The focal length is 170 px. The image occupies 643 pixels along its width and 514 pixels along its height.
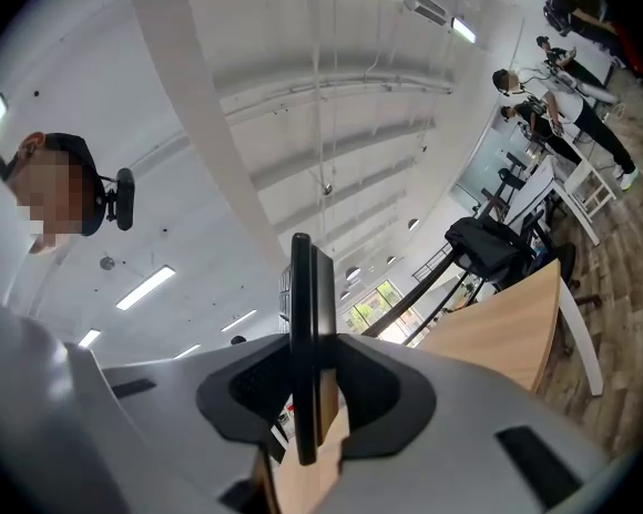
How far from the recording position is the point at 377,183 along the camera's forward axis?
14.659 feet

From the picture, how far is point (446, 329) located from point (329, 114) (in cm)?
307.5

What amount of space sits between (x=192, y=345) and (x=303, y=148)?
7.692 meters

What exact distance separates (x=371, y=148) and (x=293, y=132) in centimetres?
216.1

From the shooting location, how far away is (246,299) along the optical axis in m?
5.149

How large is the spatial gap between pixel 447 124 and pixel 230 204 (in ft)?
19.913

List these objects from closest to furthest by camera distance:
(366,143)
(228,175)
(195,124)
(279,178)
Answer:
(195,124), (228,175), (279,178), (366,143)

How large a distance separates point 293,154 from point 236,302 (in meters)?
4.610

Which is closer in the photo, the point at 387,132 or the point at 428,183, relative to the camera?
the point at 387,132

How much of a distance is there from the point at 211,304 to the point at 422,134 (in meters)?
7.945

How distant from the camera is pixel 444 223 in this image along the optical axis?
18.978ft

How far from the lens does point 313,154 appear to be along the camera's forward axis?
2.711m

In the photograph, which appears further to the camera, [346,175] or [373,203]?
[373,203]

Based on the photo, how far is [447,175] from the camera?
452.8 cm

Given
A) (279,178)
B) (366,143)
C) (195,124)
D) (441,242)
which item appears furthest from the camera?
(441,242)

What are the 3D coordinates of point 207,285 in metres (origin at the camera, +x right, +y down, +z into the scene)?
(-2.752, 0.706, 3.576)

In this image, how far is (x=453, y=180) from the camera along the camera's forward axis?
14.379 feet

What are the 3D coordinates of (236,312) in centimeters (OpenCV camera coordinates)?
(-298.1, 200.1, 539.5)

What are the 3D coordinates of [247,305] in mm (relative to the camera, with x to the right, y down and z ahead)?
(-2553, 1695, 5438)

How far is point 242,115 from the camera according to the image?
4.682ft

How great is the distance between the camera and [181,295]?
10.542ft

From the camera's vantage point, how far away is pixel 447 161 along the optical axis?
4.218 meters
